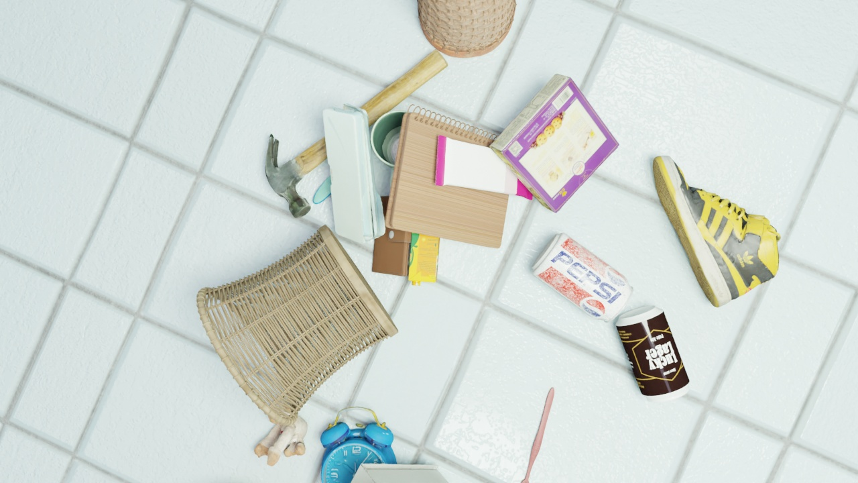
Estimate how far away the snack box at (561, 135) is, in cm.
90.2
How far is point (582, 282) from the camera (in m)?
0.873
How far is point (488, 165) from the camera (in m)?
0.889
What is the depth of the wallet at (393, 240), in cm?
93.6
